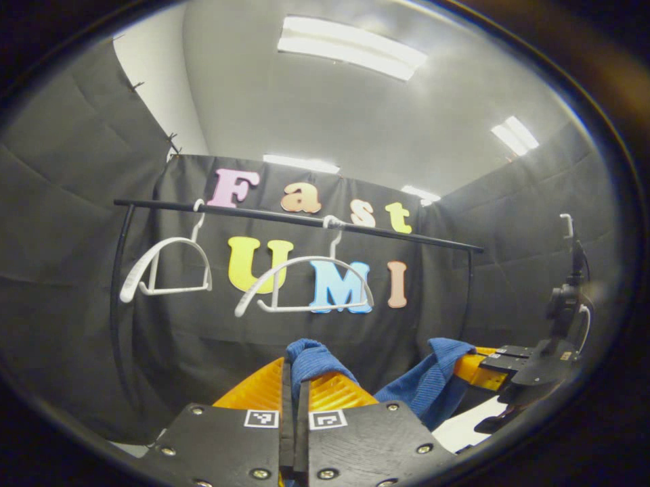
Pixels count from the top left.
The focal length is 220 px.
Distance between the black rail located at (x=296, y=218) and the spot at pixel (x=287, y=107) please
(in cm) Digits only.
215.5

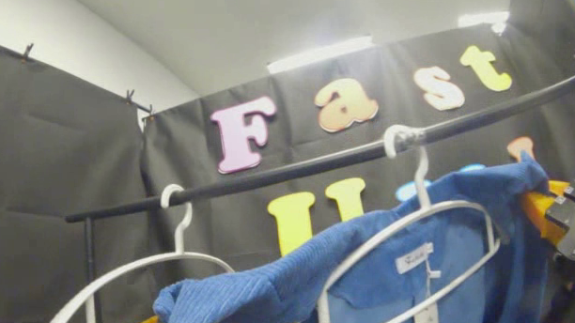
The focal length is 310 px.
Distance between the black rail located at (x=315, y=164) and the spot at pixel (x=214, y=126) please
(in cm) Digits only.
98.2

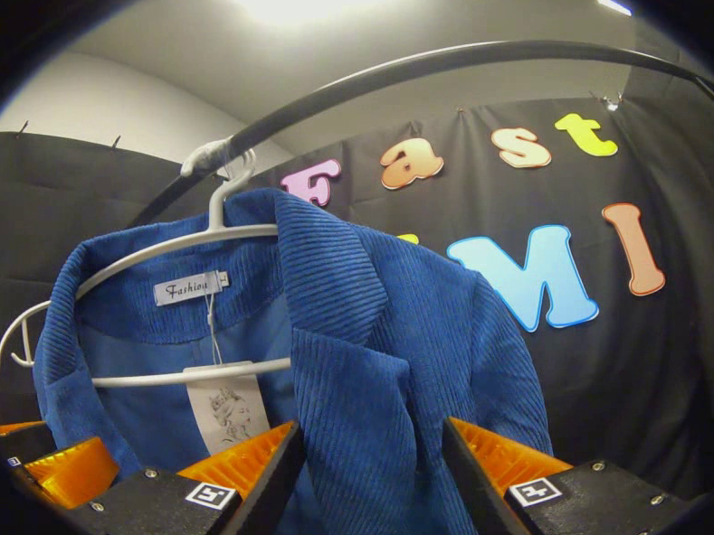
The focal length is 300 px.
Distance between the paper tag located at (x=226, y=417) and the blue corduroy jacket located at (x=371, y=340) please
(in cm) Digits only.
11.4

